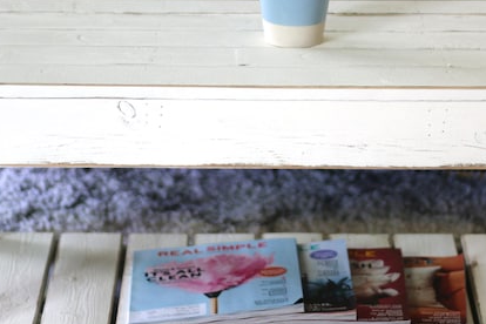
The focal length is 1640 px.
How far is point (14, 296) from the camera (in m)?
2.174
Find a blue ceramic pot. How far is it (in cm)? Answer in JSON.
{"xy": [294, 7], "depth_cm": 206.5}
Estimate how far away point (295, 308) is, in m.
2.121
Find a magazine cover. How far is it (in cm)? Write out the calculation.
Pixel: (215, 281)
Opposite edges: (130, 292), (297, 271)
Size in pixels = sqrt((297 - 130)^2 + (292 - 271)^2) = 168 px
Physical size: about 22.5 cm
Depth = focal length * physical size / size in pixels = 1640 * 22.5 / 168 = 219.6 cm
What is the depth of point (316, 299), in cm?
214.5
